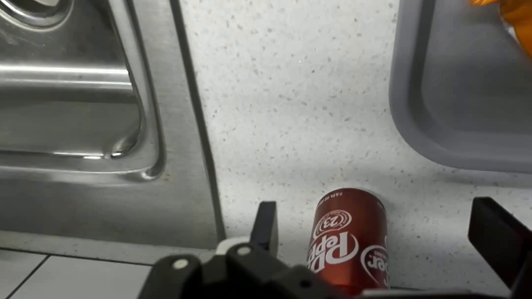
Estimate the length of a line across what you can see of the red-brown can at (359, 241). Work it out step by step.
Physical size ≈ 5.3 cm
Edges: (310, 241), (386, 241)
Apparent size = 386 − 310 = 76 px
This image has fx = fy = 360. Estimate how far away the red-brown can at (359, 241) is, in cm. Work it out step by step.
Depth = focal length × physical size ÷ apparent size = 360 × 5.3 ÷ 76 = 25.1 cm
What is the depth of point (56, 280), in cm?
36.7
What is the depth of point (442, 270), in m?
0.32
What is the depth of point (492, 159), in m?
0.23
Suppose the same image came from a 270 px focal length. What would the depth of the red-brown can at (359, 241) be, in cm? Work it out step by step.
Depth = focal length × physical size ÷ apparent size = 270 × 5.3 ÷ 76 = 18.8 cm
